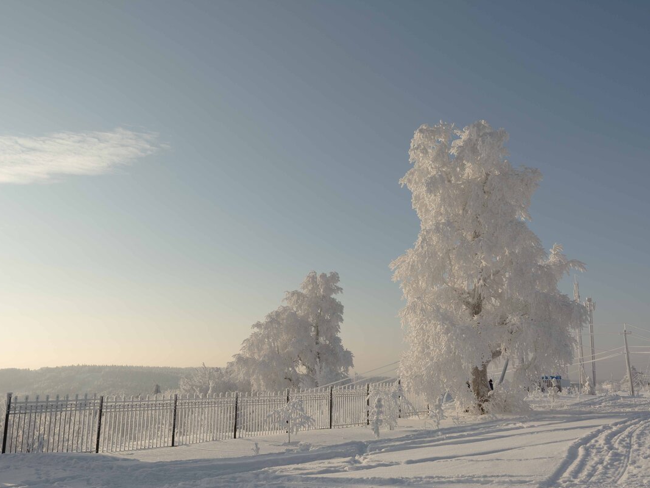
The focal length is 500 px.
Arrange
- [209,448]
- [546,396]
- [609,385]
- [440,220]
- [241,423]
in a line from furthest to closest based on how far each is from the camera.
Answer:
1. [609,385]
2. [546,396]
3. [440,220]
4. [241,423]
5. [209,448]

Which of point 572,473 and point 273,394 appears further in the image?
point 273,394

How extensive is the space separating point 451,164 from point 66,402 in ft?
58.6

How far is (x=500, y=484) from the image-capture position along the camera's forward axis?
9067mm

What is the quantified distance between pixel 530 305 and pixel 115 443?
1635 cm

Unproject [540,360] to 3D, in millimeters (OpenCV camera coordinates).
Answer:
(8882, 4818, 20433)

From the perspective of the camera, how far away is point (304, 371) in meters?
41.2

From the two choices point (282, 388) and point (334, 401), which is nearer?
point (334, 401)

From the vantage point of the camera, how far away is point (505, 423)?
18670 mm

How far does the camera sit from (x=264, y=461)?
524 inches

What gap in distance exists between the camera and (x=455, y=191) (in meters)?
22.7

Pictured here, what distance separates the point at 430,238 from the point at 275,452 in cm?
1135

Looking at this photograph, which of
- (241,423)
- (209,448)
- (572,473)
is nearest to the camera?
(572,473)

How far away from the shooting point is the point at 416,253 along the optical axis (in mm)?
22149

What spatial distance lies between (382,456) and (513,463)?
366 centimetres

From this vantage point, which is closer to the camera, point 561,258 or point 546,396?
point 561,258

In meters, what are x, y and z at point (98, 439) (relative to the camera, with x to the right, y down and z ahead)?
(-6.58, 5.69, 14.83)

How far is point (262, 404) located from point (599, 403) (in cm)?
2155

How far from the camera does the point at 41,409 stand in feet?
46.8

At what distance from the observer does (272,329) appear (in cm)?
3999

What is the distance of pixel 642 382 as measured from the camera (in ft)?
234

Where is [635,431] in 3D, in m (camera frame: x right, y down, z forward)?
(9.51, 5.75, 15.09)

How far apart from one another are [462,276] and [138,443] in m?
14.3
